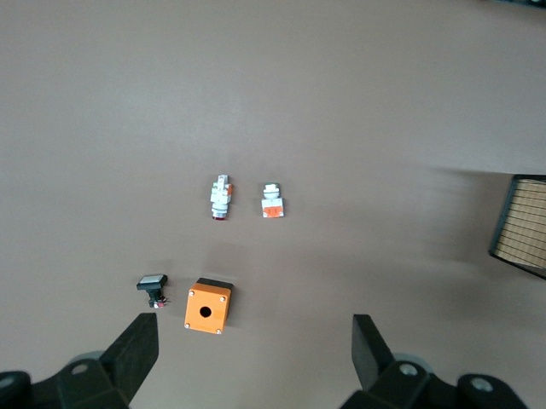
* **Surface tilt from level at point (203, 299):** 2 degrees
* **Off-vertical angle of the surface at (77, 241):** 90 degrees
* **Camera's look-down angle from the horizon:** 82 degrees
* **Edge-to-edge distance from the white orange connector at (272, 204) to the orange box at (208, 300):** 16 cm
